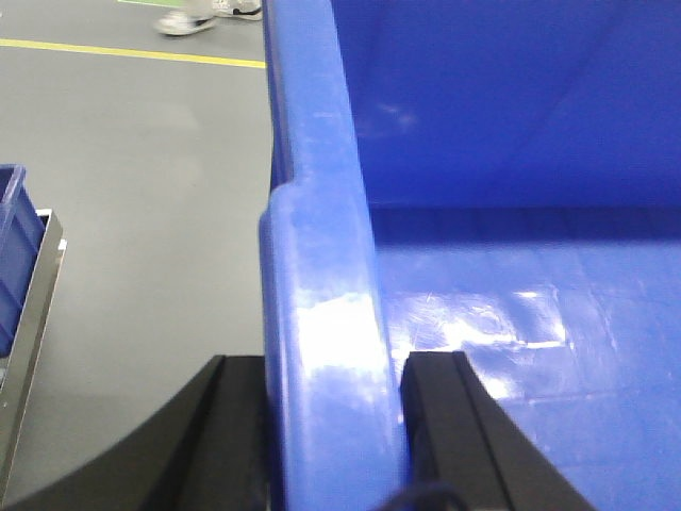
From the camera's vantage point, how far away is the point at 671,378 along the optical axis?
0.29 meters

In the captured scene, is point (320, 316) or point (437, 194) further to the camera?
point (437, 194)

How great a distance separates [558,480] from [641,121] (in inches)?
11.40

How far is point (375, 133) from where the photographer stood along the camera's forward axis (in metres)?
0.26

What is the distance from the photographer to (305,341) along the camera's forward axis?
3.68 inches

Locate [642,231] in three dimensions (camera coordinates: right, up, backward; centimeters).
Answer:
(21.2, 0.1, -35.8)

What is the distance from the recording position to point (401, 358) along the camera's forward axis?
12.78 inches

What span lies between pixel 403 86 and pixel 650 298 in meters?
0.22

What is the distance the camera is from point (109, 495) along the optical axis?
6.3 centimetres

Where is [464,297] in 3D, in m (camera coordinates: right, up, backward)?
(0.076, -0.036, -0.293)

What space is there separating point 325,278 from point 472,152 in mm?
195

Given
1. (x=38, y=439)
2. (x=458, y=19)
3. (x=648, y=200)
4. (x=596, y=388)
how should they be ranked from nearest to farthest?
(x=458, y=19) → (x=596, y=388) → (x=648, y=200) → (x=38, y=439)

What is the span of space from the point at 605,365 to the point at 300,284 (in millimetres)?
264

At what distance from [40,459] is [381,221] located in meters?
1.13

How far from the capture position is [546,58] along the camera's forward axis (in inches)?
9.17

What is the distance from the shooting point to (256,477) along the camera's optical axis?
0.08 meters

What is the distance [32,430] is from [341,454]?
134.6 centimetres

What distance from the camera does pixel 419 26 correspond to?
0.22m

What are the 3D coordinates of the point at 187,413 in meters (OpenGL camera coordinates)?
(-0.022, -0.028, -0.083)

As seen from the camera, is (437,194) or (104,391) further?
(104,391)

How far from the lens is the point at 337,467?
8.1 cm

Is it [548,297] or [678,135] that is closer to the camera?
[678,135]

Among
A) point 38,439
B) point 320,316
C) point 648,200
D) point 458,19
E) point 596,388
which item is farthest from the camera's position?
point 38,439
